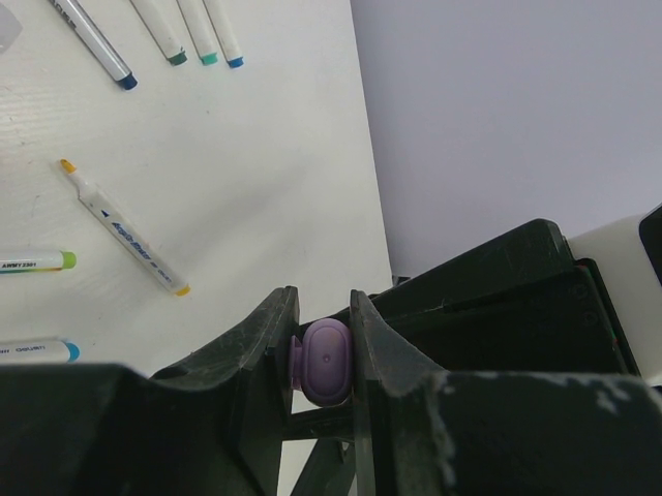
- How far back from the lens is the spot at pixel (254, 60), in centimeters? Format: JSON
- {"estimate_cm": 37.1}
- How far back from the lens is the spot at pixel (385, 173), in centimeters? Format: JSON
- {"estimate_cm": 74.6}
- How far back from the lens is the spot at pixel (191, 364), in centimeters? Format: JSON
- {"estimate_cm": 7.8}
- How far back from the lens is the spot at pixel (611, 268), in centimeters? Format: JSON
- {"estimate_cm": 14.5}
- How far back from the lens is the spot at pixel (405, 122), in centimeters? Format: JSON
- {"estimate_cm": 69.4}
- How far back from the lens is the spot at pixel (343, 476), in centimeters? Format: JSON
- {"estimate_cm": 54.1}
